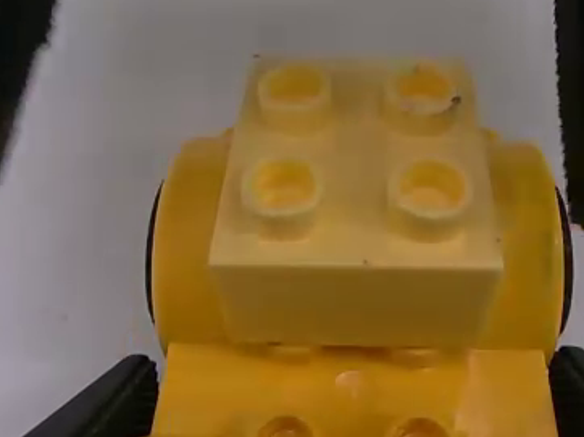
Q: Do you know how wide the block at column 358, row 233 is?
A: 1.2in
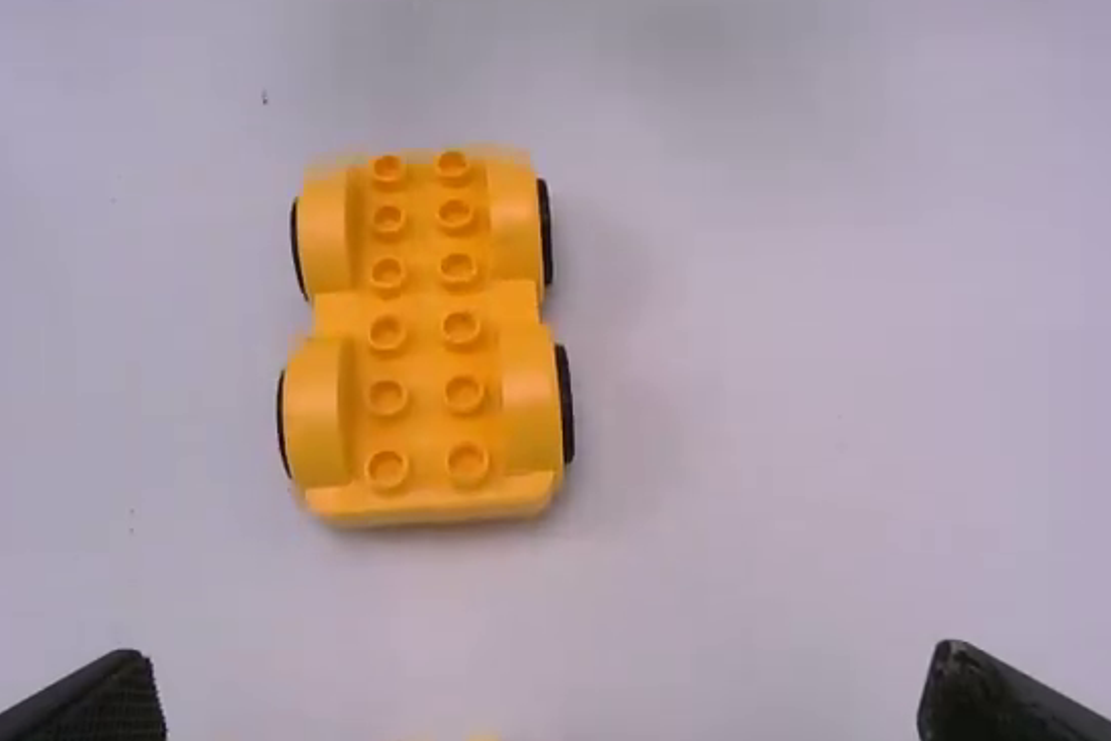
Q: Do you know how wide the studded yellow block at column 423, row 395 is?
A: 2.0in
